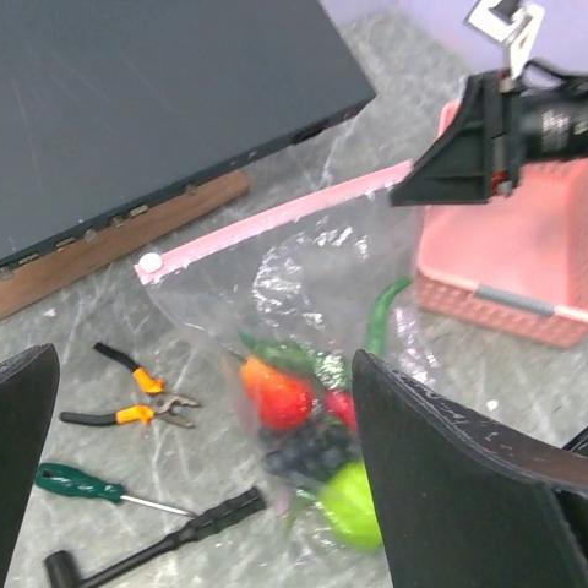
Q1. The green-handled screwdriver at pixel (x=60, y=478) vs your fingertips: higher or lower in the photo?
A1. In the photo, the green-handled screwdriver at pixel (x=60, y=478) appears lower than the fingertips.

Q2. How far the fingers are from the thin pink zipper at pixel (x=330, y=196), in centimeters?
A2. Distance is 33.6cm.

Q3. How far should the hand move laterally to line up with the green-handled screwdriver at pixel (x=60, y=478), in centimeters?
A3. 15.1cm to the left, roughly.

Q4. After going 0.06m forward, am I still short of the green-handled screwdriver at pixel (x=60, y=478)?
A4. Yes.

